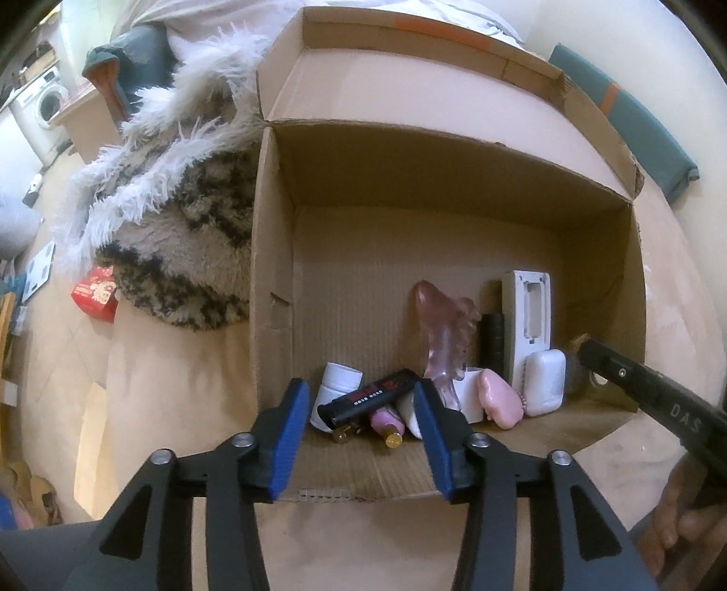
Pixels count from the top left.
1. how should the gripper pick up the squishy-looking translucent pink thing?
gently, with a light squeeze
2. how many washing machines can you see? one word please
one
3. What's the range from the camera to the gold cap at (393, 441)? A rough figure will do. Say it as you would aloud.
fifteen centimetres
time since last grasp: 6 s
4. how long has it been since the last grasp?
6 seconds
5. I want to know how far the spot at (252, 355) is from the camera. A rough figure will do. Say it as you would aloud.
eleven centimetres
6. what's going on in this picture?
a gripper with blue-tipped fingers is held over an open cardboard box with a few small items in it, with a fluffy blanket beside it.
